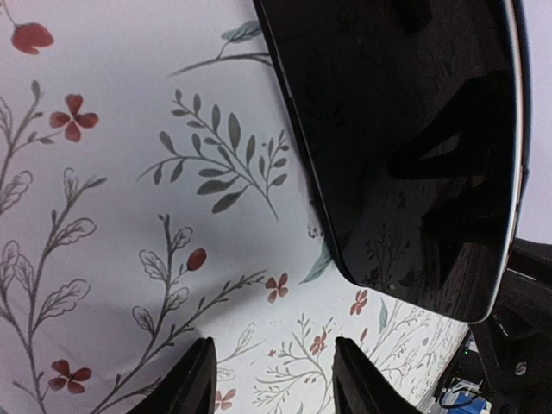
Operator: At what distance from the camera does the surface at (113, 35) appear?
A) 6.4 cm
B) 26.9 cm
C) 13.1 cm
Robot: A)
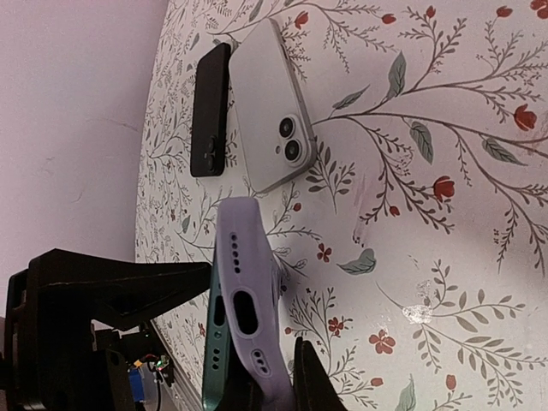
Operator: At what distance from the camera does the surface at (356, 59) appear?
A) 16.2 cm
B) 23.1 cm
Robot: A)
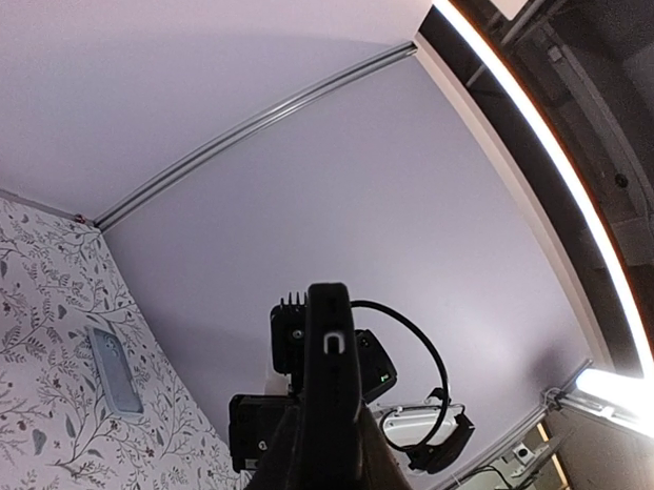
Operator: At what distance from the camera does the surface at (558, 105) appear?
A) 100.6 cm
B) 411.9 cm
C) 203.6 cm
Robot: C)
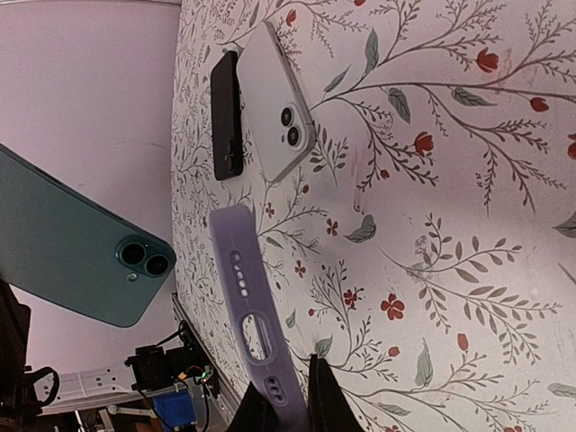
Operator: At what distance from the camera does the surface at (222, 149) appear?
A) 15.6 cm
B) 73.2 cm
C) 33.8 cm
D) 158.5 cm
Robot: C)
